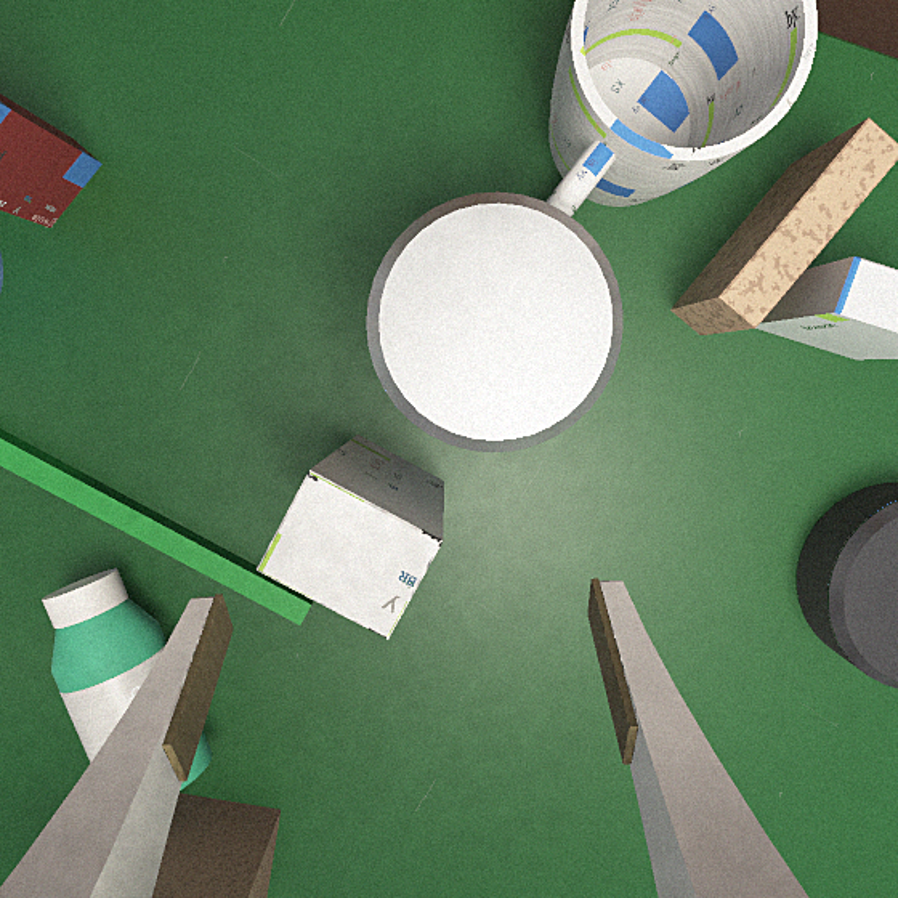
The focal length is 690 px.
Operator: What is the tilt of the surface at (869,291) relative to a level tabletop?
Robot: 0 deg
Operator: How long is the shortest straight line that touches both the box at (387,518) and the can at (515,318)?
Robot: 25 mm
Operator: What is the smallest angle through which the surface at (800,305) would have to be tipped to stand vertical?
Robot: 0 deg
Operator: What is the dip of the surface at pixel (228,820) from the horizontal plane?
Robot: 90 deg
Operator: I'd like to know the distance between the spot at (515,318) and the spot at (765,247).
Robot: 112 mm
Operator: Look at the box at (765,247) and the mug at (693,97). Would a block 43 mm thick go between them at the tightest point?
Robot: no
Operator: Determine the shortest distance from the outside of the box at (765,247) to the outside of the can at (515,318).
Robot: 48 mm
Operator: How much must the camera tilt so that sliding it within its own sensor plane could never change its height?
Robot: 7 deg
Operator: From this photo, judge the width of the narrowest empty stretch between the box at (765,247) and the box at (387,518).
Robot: 124 mm
